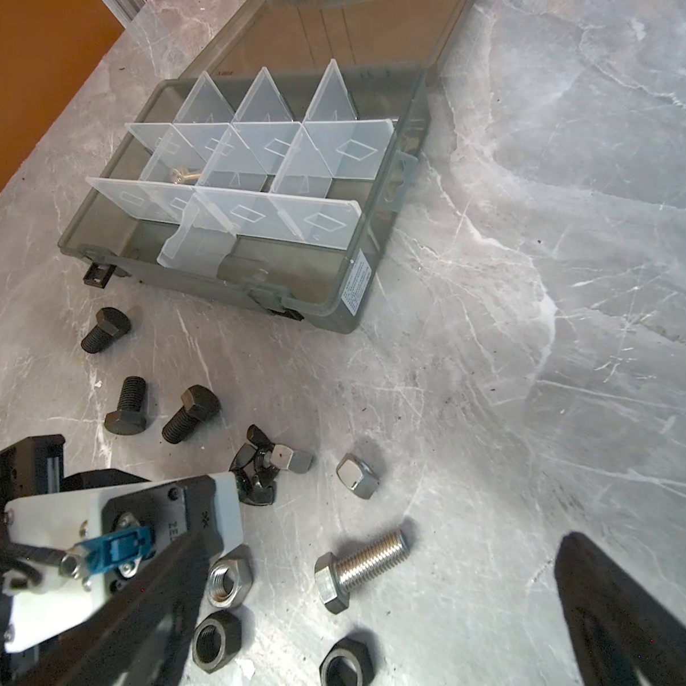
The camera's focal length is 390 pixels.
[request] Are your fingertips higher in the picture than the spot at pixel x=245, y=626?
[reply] Yes.
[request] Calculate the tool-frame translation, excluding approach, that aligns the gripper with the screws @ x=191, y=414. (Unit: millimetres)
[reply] 128 mm left; 81 mm down.
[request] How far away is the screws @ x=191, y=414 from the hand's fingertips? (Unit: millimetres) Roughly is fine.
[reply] Roughly 217 mm.
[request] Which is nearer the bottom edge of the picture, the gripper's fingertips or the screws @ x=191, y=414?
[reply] The gripper's fingertips.
